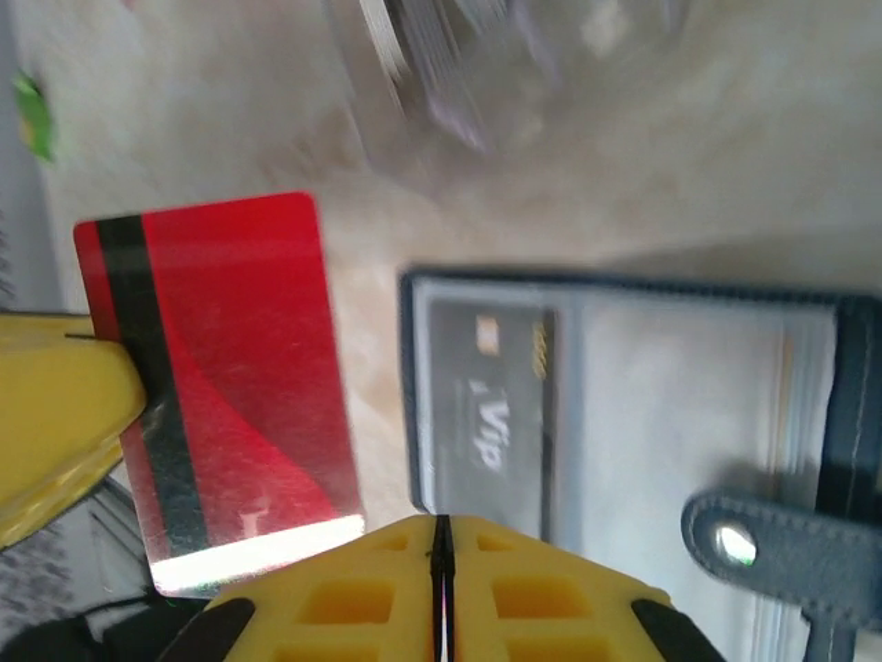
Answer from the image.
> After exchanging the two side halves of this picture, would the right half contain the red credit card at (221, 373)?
yes
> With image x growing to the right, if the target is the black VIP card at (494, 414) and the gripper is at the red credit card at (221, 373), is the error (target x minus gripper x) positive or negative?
positive
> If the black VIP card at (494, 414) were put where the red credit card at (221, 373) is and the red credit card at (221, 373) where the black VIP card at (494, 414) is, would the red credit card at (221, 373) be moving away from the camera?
yes
